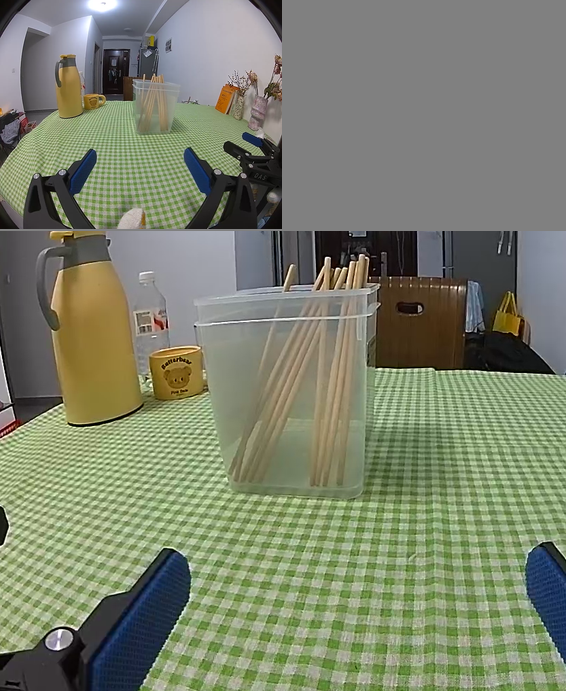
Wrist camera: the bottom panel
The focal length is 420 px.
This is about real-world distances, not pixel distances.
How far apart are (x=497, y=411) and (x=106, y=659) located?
0.57 meters

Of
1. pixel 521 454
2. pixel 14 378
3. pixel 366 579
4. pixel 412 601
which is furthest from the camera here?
pixel 14 378

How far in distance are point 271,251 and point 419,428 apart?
130.70 inches

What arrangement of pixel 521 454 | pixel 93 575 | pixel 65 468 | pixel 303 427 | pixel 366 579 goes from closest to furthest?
pixel 366 579, pixel 93 575, pixel 303 427, pixel 521 454, pixel 65 468

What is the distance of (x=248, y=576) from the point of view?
0.937 feet

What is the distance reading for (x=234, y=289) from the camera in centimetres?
273.6

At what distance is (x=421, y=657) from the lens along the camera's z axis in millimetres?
203

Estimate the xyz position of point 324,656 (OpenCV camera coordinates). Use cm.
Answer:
(1.9, 10.9, 21.5)

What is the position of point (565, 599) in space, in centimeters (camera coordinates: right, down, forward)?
(6.5, 3.5, 7.9)

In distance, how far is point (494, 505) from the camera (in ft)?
1.06

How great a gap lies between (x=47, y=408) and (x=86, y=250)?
370.9 centimetres

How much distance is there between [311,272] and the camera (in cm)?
448.1

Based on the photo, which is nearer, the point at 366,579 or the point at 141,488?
the point at 366,579

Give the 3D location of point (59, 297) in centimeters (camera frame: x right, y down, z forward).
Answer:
(-35.8, -23.8, 55.0)

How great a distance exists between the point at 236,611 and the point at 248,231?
3.14 m

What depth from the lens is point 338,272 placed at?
1.340 ft

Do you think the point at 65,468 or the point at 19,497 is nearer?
the point at 19,497

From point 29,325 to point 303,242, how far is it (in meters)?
3.06

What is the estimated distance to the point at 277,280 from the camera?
3.58 metres

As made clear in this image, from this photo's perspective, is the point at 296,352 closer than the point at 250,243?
Yes

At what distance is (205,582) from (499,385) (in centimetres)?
57.9

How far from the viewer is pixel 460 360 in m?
1.26

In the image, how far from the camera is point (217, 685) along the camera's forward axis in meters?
0.20
